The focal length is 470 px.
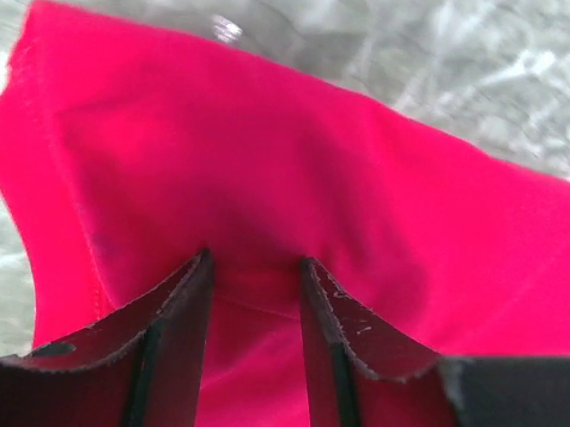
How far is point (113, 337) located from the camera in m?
0.08

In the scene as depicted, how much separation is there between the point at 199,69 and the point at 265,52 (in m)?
0.02

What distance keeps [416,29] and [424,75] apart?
0.01m

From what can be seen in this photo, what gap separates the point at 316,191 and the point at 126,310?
0.07 m

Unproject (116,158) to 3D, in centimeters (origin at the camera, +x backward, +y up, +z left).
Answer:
(-13.1, 1.6, 4.7)

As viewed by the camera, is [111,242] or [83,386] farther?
[111,242]

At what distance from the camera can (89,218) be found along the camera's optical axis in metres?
0.13

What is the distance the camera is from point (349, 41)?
0.14 meters

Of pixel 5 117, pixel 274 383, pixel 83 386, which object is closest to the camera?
pixel 83 386

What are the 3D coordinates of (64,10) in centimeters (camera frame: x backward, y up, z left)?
(-11.5, 5.1, 5.5)

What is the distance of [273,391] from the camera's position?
6.64 inches

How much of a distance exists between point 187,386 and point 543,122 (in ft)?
0.47

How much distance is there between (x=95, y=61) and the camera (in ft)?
0.39

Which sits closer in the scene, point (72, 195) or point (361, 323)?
point (361, 323)

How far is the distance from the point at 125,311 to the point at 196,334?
30 mm

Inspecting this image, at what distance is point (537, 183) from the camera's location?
0.17 metres

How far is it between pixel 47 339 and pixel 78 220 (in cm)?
4.3

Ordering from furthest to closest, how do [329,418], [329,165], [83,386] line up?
[329,165], [329,418], [83,386]

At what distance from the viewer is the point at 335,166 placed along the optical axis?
145 mm

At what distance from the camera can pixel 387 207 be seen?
0.15m

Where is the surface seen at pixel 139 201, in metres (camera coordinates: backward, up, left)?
(-0.137, 0.004, 0.043)

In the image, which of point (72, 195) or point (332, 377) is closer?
point (332, 377)

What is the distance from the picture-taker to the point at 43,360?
0.06 meters
